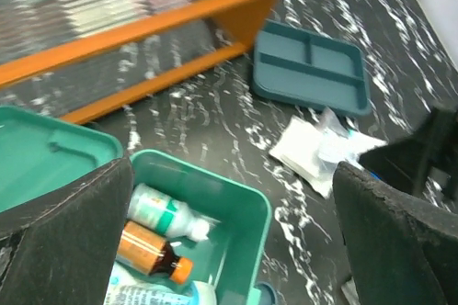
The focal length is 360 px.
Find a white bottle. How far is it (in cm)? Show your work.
Position in the image: (169, 217)
Endpoints: (160, 235), (176, 200)
Span in the image = √((176 - 160)² + (235 - 200)²) = 38 px
Physical span ≈ 4.3 cm
Depth = focal length · physical span / span in the image = 360 · 4.3 / 38 = 40.7 cm
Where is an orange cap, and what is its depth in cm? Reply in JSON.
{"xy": [183, 269], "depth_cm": 40.5}
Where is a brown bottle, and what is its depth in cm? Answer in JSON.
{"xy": [144, 251], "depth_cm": 39.6}
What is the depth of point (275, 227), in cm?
50.4
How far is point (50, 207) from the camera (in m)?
0.09
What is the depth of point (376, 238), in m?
0.10
